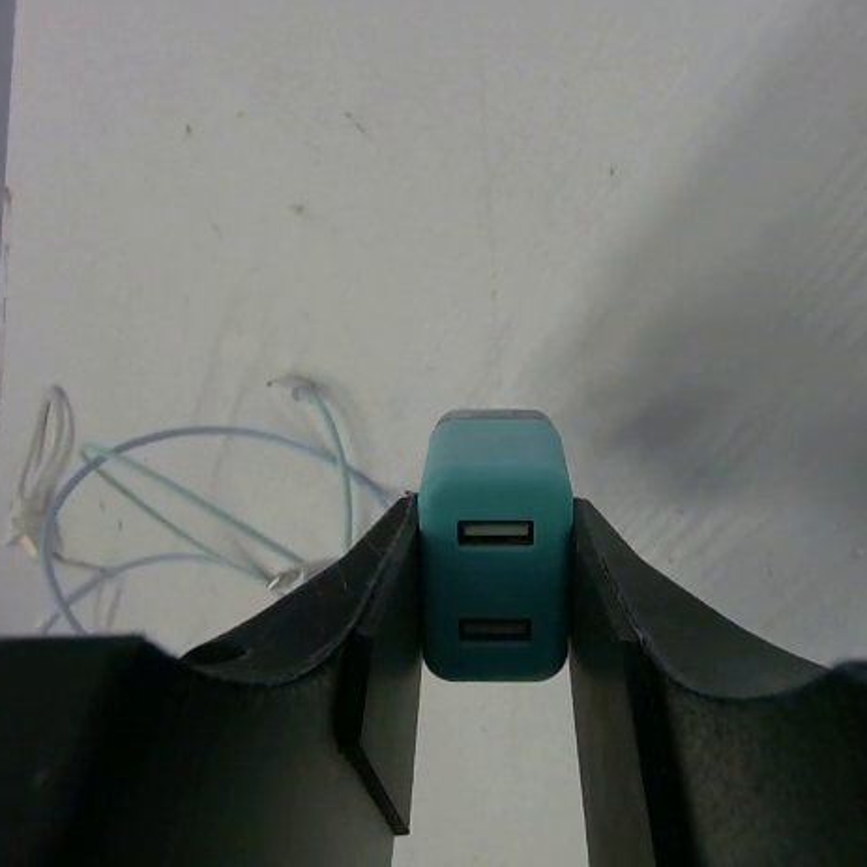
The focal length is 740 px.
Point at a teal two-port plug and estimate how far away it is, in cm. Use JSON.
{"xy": [495, 497], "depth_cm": 12.6}
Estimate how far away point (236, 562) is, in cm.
34.4
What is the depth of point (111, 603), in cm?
47.8
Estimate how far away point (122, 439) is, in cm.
40.7
